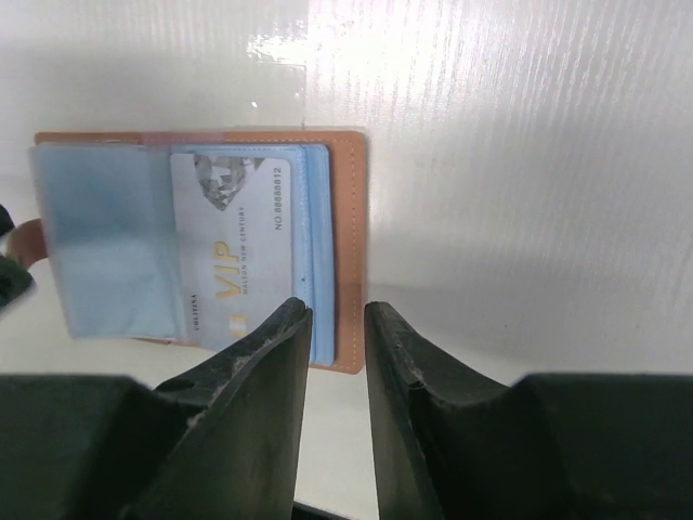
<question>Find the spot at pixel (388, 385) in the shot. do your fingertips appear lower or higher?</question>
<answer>higher</answer>
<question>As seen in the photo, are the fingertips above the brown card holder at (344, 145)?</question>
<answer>no</answer>
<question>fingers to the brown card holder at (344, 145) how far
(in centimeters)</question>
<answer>6</answer>
